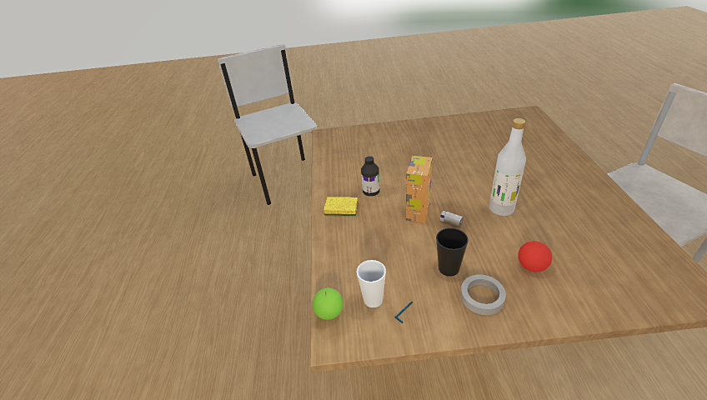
Seen from the camera, which is farther off, the cup at (x=372, y=288) or the bottle at (x=370, y=177)?
The bottle.
Is the spot at pixel (x=468, y=308) nearer than 2 meters to the camera or not?
Yes.
Please estimate how far the box at (x=418, y=188) lies from the bottle at (x=370, y=177).
0.20 meters.
how far away is the spot at pixel (x=40, y=321) from the camera in this shot
2.01 meters.
